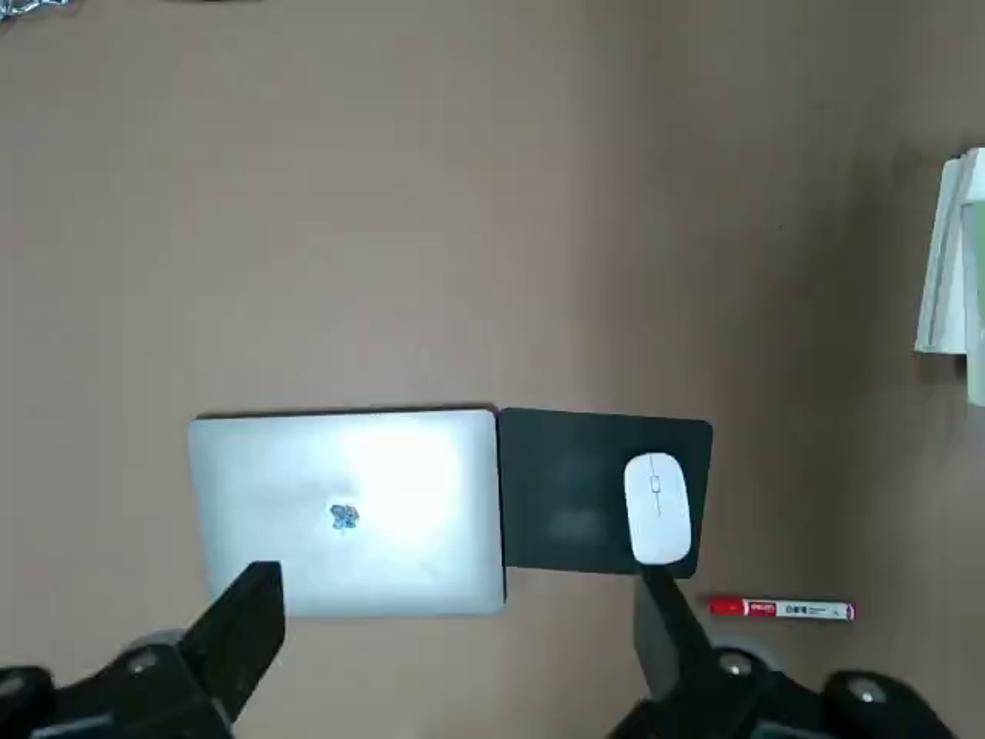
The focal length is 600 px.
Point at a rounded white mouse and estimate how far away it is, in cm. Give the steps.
Pixel: (657, 508)
Edges: (626, 512), (687, 505)
Size in pixels = √((687 − 626)² + (512 − 505)²) = 61 px
Real size ≈ 5.8 cm
Distance from the camera = focal length × real size / size in pixels = 600 × 5.8 / 61 = 57.0 cm
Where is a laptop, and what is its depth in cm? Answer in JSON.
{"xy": [350, 514], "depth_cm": 59.3}
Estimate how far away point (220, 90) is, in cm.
54.8
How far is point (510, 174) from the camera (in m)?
0.549
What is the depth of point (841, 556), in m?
0.592
